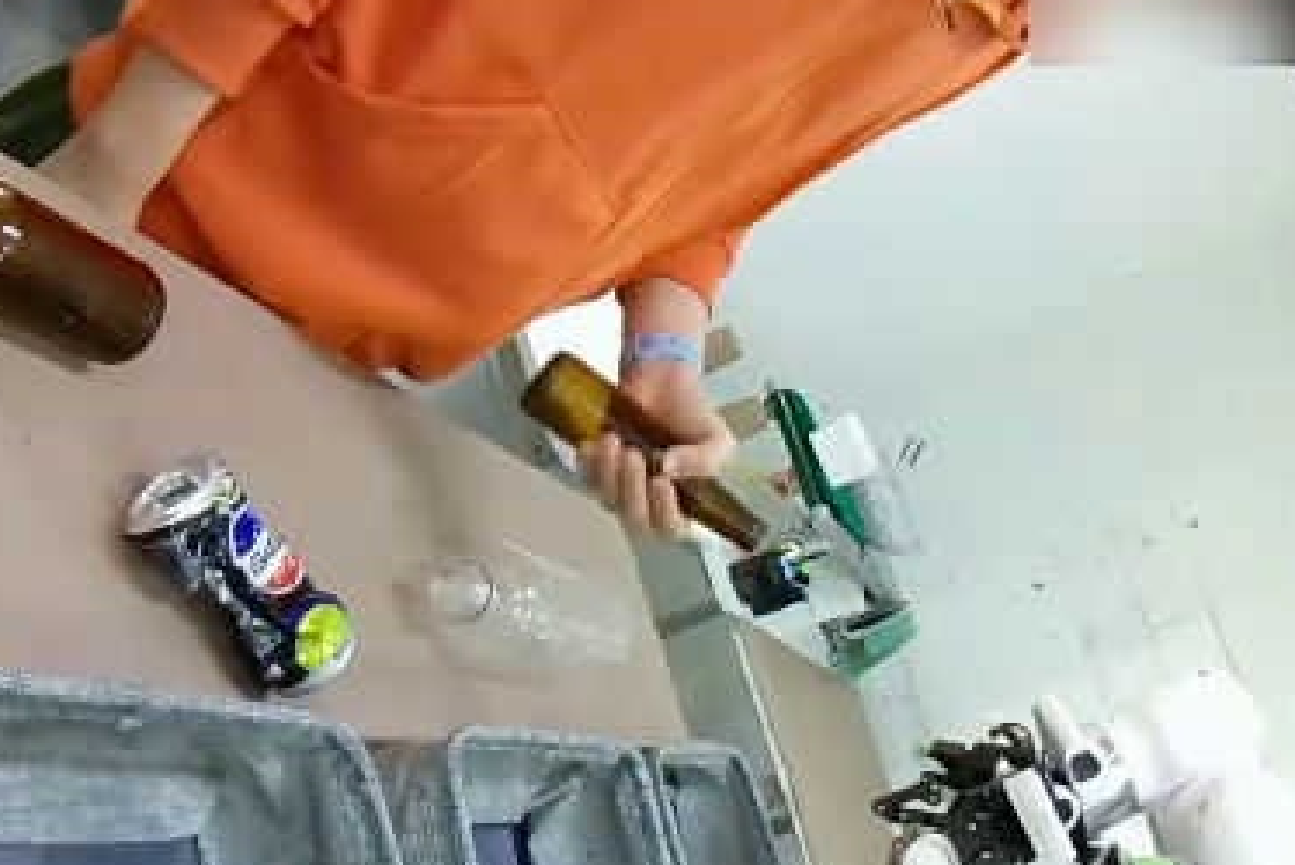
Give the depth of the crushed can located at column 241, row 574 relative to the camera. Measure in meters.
0.598 m.
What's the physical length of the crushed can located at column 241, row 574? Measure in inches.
5.2 in.
